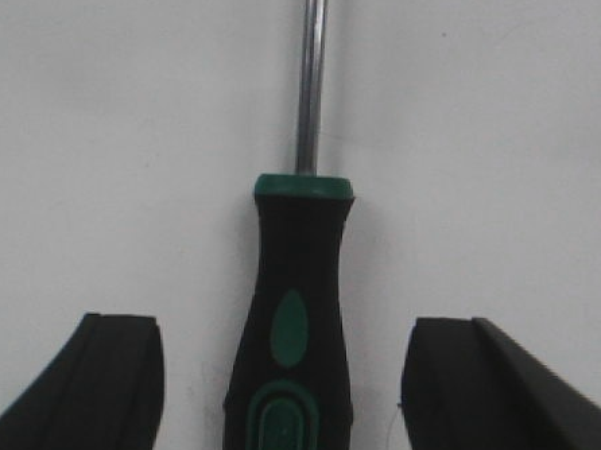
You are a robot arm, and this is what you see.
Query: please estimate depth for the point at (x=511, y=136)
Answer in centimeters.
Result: 17.8
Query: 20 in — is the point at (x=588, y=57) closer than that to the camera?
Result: yes
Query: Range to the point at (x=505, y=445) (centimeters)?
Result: 8.6
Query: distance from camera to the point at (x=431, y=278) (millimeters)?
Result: 184
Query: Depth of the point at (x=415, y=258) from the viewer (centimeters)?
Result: 18.3
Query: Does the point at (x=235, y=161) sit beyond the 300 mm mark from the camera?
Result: no
